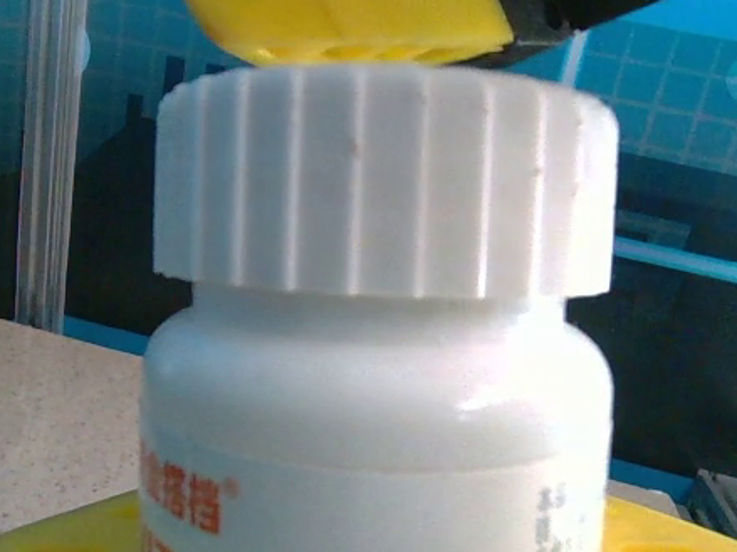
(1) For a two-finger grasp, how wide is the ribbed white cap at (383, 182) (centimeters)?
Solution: 1.5 cm.
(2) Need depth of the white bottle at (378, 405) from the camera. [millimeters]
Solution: 43 mm.
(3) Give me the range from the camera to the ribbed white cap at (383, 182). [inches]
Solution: 1.6 in.
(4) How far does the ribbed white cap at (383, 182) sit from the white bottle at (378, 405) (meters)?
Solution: 0.014 m.
